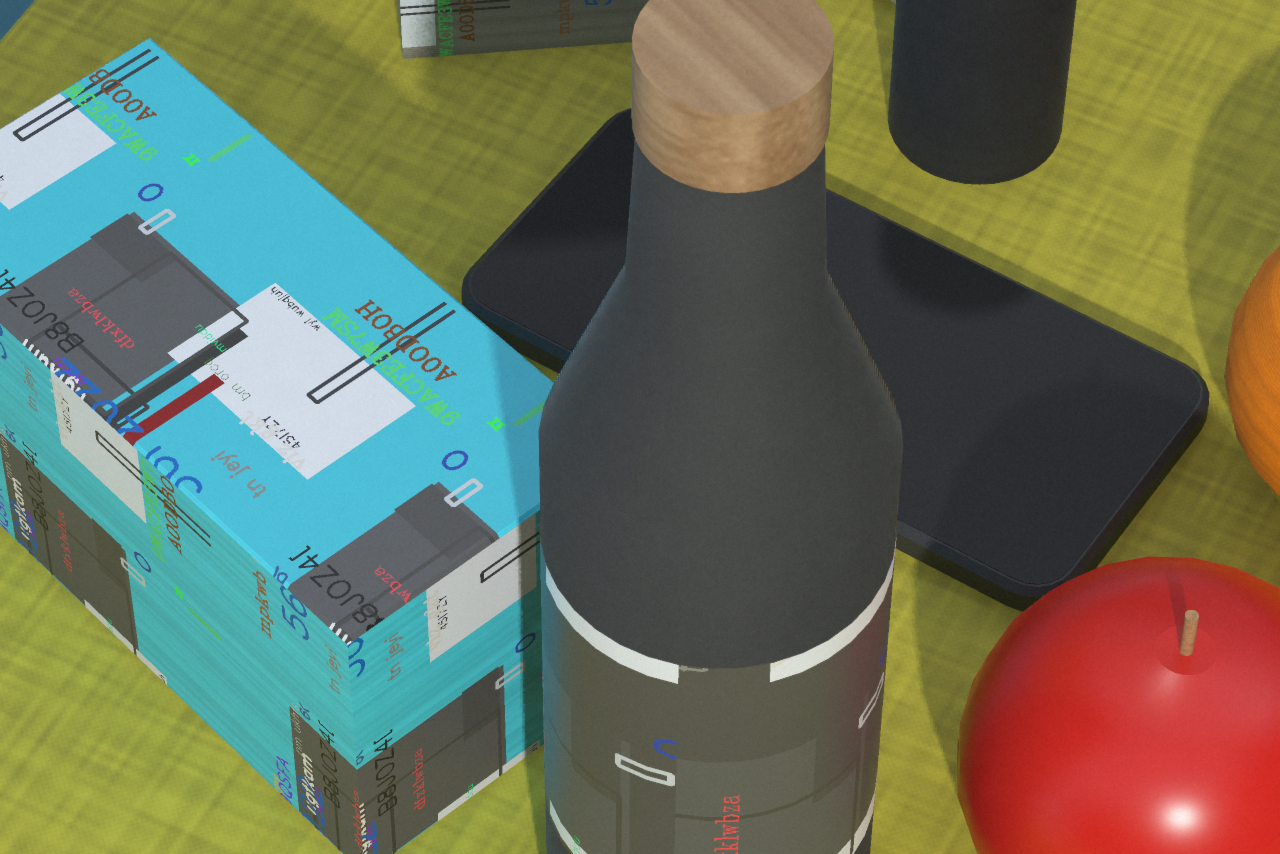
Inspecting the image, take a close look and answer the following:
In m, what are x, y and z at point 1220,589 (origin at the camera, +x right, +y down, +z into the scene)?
(0.104, 0.029, 0.802)

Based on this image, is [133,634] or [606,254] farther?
[606,254]

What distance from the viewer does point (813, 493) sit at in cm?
71.1

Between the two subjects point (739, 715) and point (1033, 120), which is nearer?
point (739, 715)

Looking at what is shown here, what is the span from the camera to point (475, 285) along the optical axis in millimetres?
927

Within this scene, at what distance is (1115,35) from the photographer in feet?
3.23

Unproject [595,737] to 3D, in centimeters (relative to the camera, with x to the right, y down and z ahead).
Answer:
(-0.8, 5.3, 76.1)

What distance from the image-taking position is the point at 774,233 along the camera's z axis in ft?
2.21

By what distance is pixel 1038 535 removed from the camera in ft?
2.91

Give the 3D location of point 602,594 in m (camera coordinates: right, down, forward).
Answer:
(-0.006, 0.027, 0.728)

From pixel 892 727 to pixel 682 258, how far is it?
0.21 metres

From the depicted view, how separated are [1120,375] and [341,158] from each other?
0.578 ft

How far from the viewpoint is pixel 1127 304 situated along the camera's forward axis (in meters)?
0.94

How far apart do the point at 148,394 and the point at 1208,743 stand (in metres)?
0.20

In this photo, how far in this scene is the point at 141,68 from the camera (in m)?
0.88

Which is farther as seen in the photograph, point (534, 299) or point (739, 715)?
point (534, 299)

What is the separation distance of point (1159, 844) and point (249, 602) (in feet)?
0.56

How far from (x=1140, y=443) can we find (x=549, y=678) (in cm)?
18.1

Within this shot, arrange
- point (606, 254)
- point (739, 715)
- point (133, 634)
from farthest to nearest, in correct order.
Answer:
1. point (606, 254)
2. point (133, 634)
3. point (739, 715)

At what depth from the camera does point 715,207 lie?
0.67 metres

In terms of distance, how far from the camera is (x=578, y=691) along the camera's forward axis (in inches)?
29.76

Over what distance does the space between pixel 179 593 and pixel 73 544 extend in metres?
0.04

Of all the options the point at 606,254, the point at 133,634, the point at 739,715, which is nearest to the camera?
the point at 739,715
